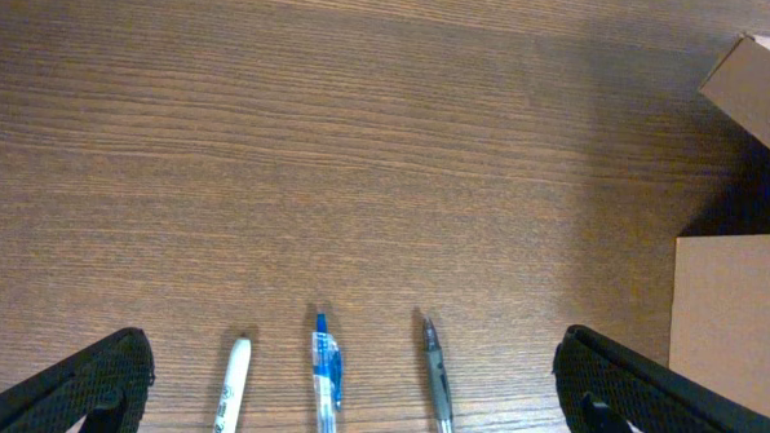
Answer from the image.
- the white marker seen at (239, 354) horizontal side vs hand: left
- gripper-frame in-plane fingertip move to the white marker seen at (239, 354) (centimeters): left by 7, then down by 11
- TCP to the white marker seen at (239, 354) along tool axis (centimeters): 10
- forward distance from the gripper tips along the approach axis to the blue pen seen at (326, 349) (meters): 0.10
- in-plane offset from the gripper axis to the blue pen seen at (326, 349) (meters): left by 0.02, then down by 0.11
